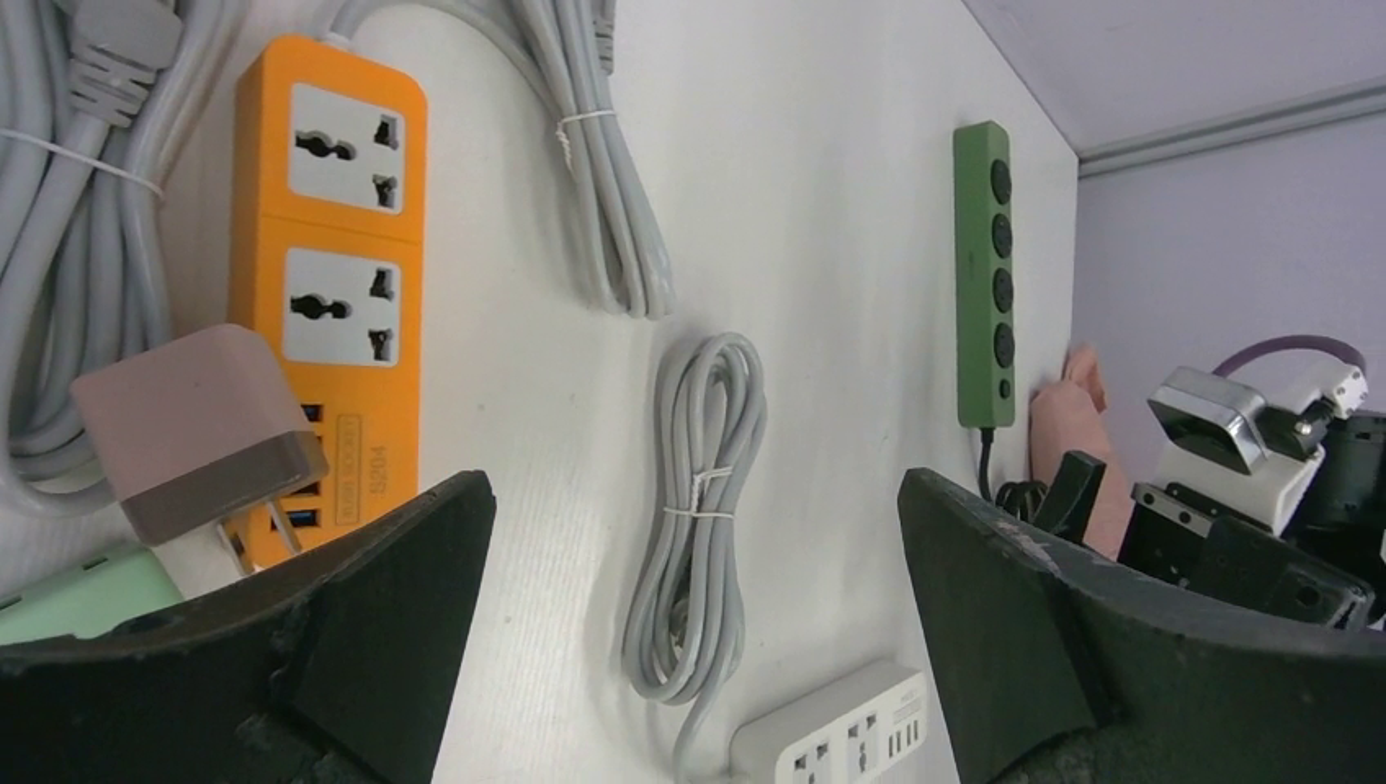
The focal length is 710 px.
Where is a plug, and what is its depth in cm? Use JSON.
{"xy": [205, 440], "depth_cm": 17.0}
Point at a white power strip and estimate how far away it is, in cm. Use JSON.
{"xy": [839, 735], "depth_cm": 39.3}
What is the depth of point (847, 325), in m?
0.462
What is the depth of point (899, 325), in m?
0.511
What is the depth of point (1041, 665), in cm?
8.7
